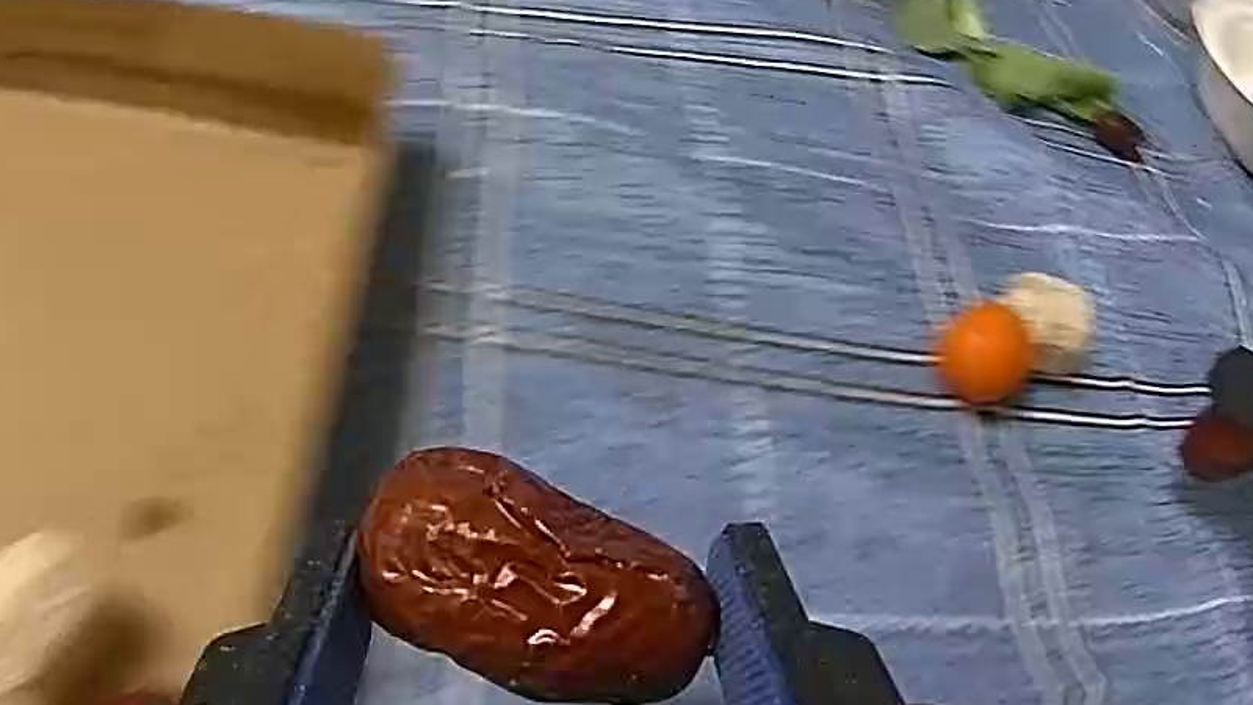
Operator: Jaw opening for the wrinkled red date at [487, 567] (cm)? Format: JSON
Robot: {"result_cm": 2.4}
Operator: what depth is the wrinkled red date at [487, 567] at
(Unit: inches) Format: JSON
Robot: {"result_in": 4.3}
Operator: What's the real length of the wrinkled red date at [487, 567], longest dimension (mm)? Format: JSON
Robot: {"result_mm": 44}
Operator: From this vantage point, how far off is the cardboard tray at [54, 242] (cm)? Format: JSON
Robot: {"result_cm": 23.7}
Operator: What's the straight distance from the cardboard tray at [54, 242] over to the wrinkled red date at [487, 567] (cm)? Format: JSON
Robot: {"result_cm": 18.6}
